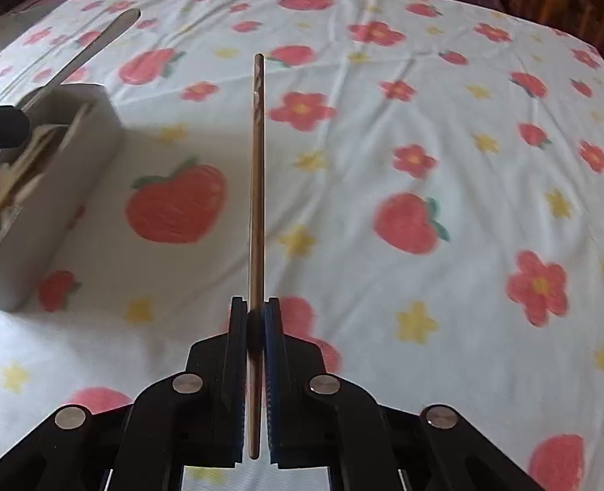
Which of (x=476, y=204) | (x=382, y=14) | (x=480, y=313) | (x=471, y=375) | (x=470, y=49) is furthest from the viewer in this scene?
(x=382, y=14)

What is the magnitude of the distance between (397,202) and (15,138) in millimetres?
242

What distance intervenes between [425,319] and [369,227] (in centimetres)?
7.5

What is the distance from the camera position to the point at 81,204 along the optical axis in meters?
0.27

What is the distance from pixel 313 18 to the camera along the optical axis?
425 millimetres

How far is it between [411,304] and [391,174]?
10.5 cm

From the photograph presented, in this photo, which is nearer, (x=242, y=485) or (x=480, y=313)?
(x=242, y=485)

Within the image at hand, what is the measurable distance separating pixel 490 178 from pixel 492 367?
0.15 metres

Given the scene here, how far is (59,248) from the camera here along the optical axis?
0.25 m

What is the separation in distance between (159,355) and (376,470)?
0.615 feet

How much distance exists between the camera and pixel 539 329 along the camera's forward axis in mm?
209

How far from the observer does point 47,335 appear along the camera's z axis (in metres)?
0.21

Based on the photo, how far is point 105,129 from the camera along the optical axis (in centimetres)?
27.8

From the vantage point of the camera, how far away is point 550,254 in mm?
238

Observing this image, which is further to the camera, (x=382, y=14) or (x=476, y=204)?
(x=382, y=14)

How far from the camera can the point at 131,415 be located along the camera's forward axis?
6.2cm

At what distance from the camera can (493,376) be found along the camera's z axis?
0.646 ft

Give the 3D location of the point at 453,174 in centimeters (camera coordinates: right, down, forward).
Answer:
(12.2, -5.4, 27.8)

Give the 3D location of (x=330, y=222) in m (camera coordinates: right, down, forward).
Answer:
(0.019, -0.015, 0.258)

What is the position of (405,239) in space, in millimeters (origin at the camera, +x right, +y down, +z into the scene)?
(70, -3, 249)

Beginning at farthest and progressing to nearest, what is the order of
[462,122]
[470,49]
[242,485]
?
[470,49], [462,122], [242,485]

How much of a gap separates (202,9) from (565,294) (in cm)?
56.6

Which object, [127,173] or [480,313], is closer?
[480,313]
